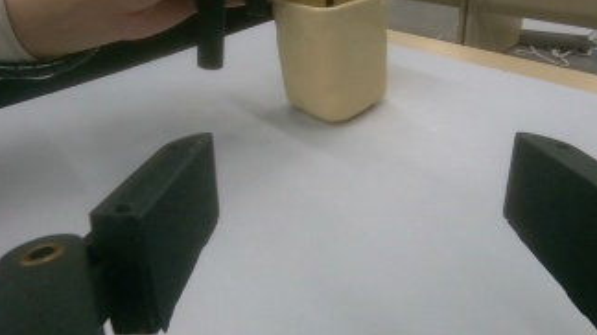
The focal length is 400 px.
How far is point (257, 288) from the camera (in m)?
0.23
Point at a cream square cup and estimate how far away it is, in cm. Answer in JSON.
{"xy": [330, 37], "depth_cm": 33.1}
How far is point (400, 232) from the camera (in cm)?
26.2
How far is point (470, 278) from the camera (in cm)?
22.8
